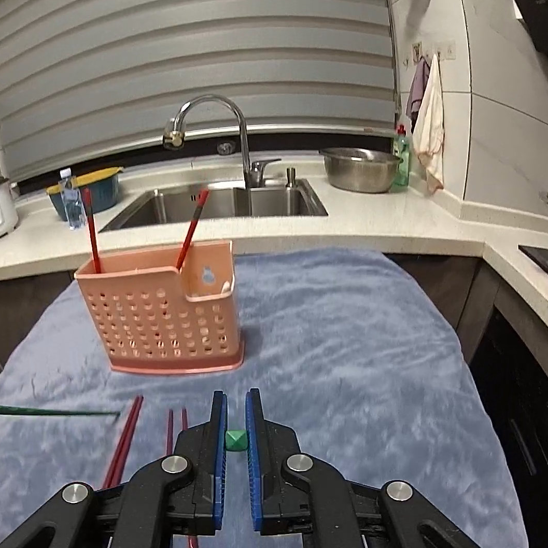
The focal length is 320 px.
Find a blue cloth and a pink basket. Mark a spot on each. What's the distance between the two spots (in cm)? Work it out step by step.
Blue cloth: pixel (352, 358), depth ≈ 38.3 cm
Pink basket: pixel (162, 318), depth ≈ 35.6 cm
Offset across the image ≈ 23.4 cm
Depth offset = 38.3 - 35.6 = 2.7 cm
Straight-line distance = √(offset across the image² + depth offset²) = √(23.4² + 2.7²) = 23.6 cm
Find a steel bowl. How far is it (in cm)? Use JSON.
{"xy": [366, 171], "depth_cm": 80.6}
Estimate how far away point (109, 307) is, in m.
0.358
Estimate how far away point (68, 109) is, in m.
0.946
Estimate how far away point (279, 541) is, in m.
0.223
